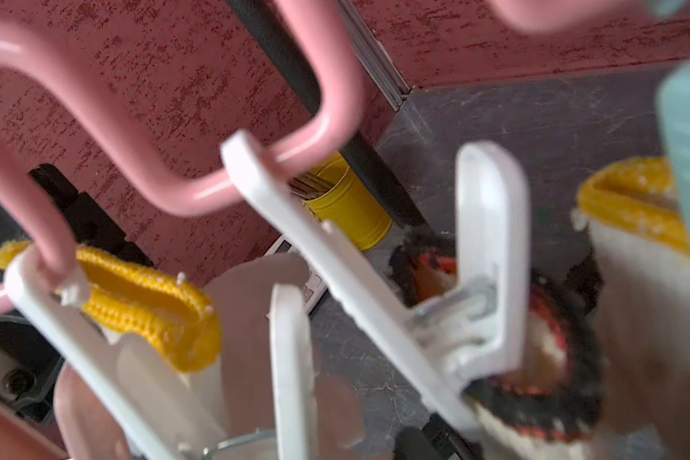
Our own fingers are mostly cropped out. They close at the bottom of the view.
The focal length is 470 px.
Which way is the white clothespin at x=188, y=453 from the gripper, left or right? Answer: Left
